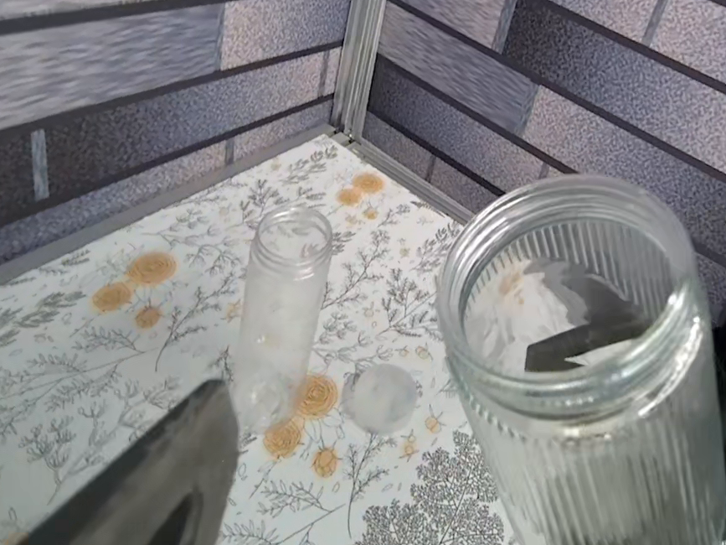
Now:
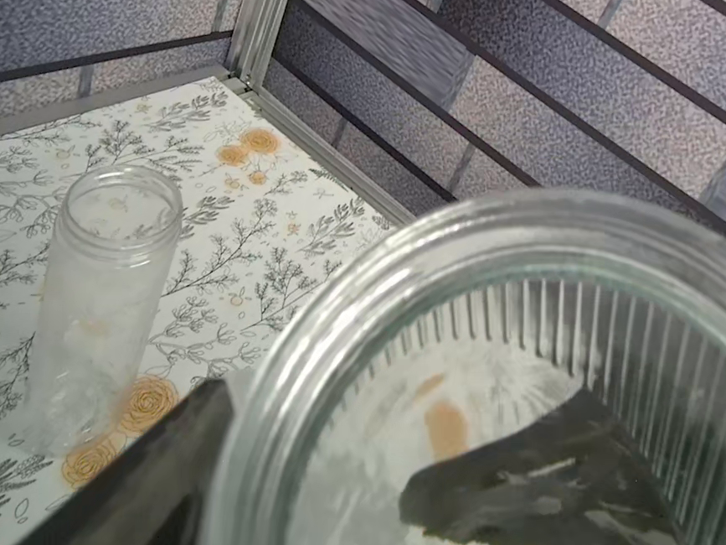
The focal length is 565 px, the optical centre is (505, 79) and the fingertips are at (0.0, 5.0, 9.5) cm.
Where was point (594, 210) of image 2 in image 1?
[596, 182]
